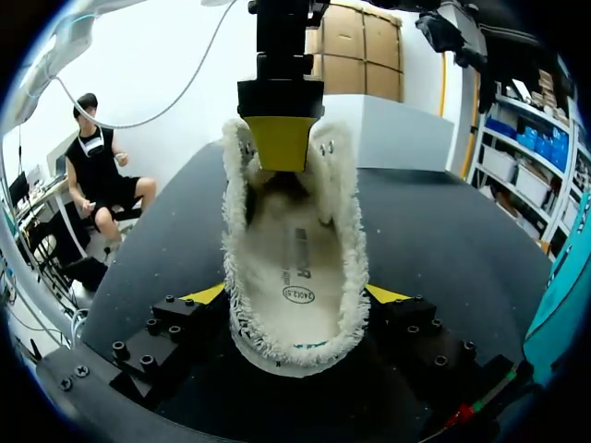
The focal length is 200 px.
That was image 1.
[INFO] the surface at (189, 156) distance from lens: 140 cm
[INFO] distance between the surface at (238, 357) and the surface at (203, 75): 163 cm
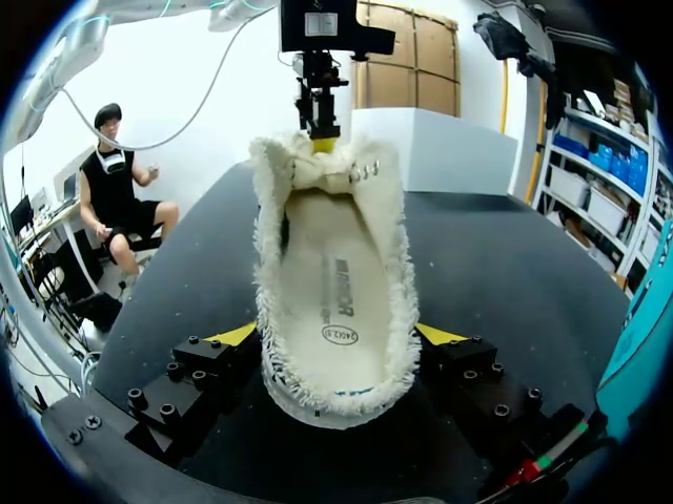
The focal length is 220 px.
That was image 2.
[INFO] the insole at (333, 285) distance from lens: 13 cm
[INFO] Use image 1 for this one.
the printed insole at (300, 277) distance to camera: 11 cm
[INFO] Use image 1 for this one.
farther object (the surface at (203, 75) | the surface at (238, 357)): the surface at (203, 75)
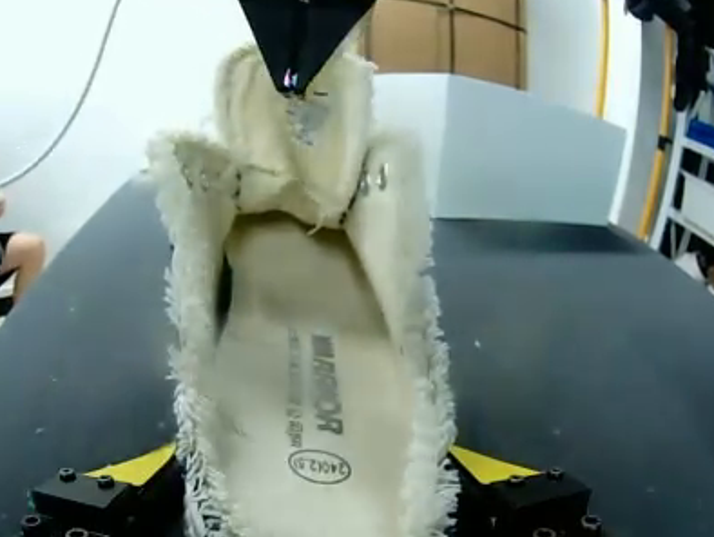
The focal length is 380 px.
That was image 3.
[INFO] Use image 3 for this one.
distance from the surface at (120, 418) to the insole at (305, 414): 8 cm
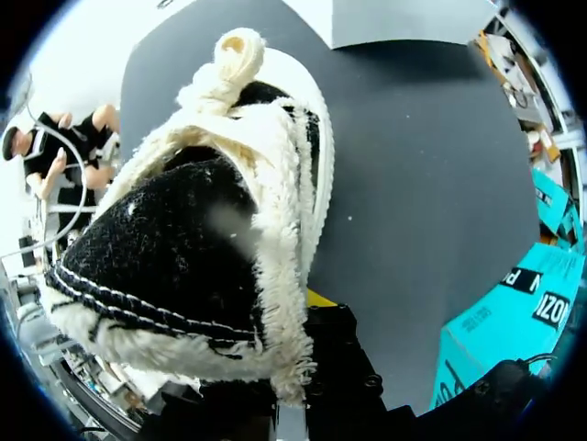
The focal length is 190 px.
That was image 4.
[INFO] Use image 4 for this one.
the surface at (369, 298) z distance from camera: 19 cm
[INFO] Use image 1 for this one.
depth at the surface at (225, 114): 128 cm
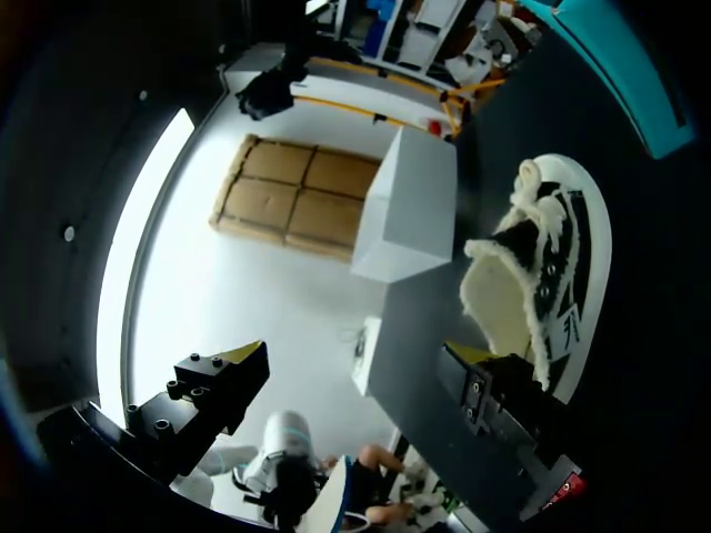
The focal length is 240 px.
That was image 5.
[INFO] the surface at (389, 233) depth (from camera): 40 cm
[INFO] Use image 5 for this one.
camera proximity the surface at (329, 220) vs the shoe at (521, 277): the shoe at (521, 277)
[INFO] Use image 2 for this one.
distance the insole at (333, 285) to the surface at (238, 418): 9 cm
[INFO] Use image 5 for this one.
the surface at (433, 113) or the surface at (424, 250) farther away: the surface at (433, 113)
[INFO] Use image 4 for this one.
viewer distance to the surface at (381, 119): 17 cm
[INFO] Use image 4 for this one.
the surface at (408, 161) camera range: 17 cm
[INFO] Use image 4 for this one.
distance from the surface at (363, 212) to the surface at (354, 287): 8 cm
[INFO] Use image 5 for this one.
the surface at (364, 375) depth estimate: 124 cm
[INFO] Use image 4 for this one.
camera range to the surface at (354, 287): 19 cm
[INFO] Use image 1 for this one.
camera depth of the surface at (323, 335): 7 cm
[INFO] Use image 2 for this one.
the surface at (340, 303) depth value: 12 cm
